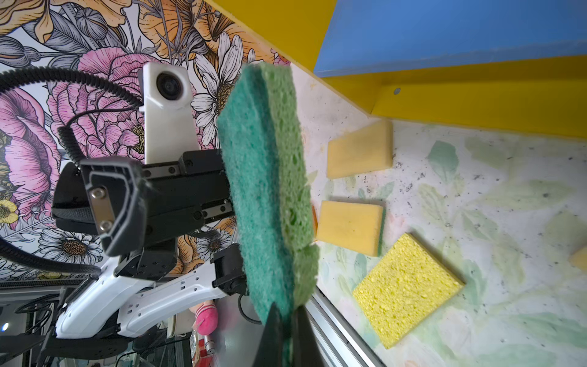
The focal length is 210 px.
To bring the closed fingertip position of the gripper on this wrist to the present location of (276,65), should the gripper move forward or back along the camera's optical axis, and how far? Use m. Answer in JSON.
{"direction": "back", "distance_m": 0.021}

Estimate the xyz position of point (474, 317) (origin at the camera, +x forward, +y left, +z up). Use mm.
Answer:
(214, -195, -120)

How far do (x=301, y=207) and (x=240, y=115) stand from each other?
43 millimetres

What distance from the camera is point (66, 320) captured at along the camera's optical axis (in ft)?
1.015

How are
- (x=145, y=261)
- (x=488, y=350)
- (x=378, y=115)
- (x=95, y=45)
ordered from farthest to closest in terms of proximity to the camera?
(x=95, y=45)
(x=378, y=115)
(x=145, y=261)
(x=488, y=350)

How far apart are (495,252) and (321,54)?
0.280 metres

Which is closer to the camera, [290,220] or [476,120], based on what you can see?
[290,220]

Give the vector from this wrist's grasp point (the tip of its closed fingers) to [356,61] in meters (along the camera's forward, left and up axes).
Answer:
(0.113, -0.070, 0.176)

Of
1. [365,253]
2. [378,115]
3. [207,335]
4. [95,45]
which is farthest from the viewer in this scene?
[207,335]

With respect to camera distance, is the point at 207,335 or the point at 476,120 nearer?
the point at 476,120

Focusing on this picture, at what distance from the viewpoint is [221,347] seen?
0.675m

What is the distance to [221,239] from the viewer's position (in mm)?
747

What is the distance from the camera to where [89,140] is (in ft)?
1.595

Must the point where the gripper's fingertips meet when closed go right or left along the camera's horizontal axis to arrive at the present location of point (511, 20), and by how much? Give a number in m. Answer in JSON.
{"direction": "right", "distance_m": 0.129}

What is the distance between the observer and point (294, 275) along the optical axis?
80 mm

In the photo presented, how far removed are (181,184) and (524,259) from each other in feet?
1.072

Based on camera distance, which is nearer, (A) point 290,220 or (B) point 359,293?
(A) point 290,220

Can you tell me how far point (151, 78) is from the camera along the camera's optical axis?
0.567 ft

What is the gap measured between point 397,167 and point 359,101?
0.112 m

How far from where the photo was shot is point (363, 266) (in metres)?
0.323

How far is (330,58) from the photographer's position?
0.241m

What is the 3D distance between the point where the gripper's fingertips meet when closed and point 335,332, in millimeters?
310

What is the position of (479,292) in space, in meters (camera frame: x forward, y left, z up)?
(0.213, -0.200, -0.096)

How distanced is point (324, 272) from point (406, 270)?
0.508 ft

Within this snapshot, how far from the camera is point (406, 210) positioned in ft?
0.934

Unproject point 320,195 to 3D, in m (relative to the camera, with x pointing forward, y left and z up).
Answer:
(0.422, -0.068, -0.004)

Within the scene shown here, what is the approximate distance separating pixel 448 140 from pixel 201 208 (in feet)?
0.987
